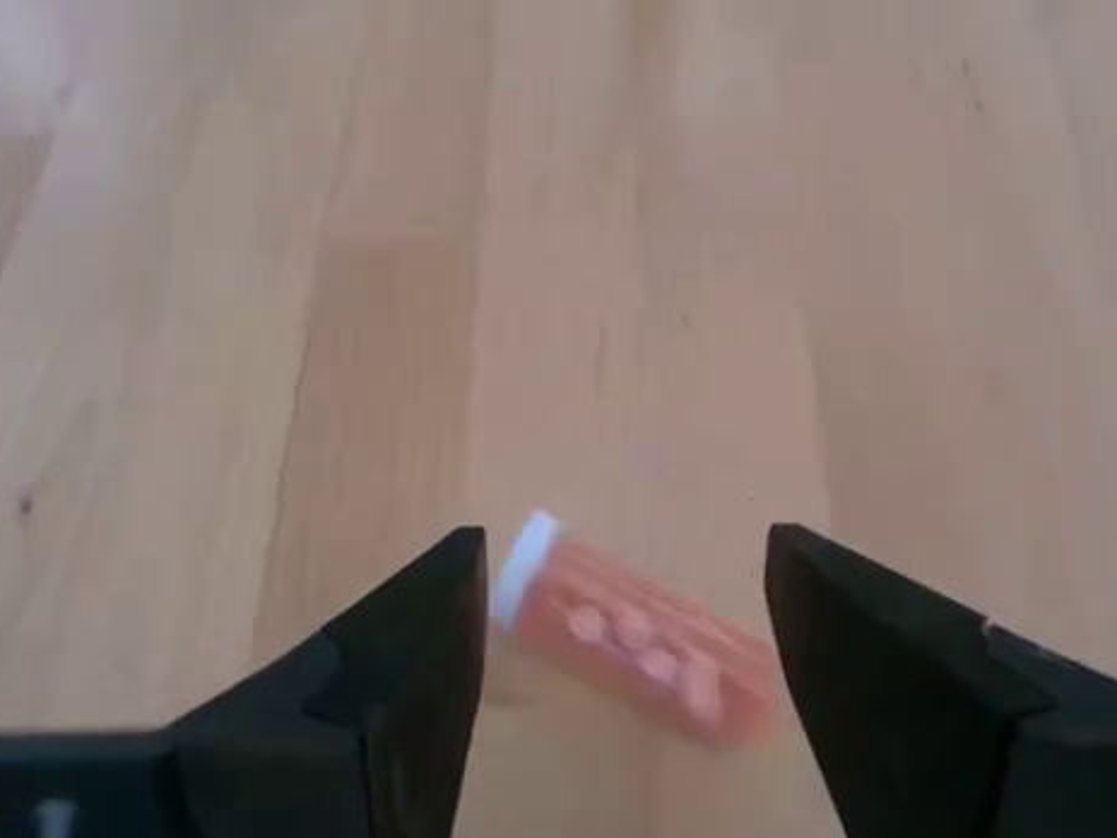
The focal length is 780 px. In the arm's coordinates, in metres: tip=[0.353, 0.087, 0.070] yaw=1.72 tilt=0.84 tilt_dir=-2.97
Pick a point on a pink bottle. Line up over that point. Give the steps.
Pink bottle: at (619, 639)
Going straight down, the gripper lands at: (611, 669)
Error right in the picture: about 0.002 m
Error up in the picture: about 0.007 m
Picture right, in the arm's axes = (cos(yaw), sin(yaw)) = (cos(1.72), sin(1.72)) = (-0.149, 0.989)
Picture up, in the arm's axes = (-sin(yaw), cos(yaw)) = (-0.989, -0.149)
Move = error right * picture right + error up * picture up = 0.002 * (-0.149, 0.989) + 0.007 * (-0.989, -0.149) = (-0.007, 0.001) m
Target = tip + move = (0.353, 0.087) + (-0.007, 0.001) = (0.346, 0.088) m
Length of the move = sqrt((-0.007)^2 + 0.001^2) = 0.007 m
Lined up before moving (within 0.02 m)? 0.007 < 0.02, so yes
